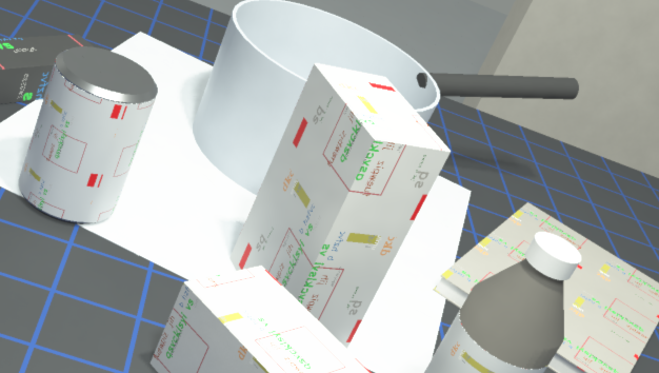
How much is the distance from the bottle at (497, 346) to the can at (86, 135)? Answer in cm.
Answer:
Estimated: 30.7 centimetres.
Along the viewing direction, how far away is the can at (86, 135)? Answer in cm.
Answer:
Close to 70.9 centimetres.
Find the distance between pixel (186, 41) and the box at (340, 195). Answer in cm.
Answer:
The distance is about 50.8 centimetres.
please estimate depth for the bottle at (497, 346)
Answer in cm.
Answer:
It's about 62.4 centimetres away.
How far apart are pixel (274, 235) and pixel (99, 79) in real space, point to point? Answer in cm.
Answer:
16.2 centimetres or so.
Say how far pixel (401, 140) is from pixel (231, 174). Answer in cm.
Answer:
Close to 27.2 centimetres.
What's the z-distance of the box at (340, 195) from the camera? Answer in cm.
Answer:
The camera is 67.2 centimetres from the box at (340, 195).
